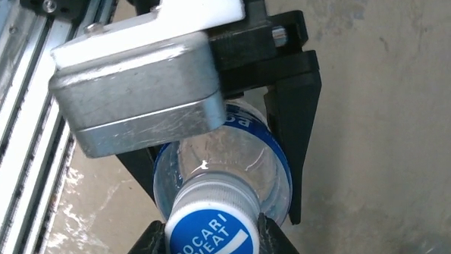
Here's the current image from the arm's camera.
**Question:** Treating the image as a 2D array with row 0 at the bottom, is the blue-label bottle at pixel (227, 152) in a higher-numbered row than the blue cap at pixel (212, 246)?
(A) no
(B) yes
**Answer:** B

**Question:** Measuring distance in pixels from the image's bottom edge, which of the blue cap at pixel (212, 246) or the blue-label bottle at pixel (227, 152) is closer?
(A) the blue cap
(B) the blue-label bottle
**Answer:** A

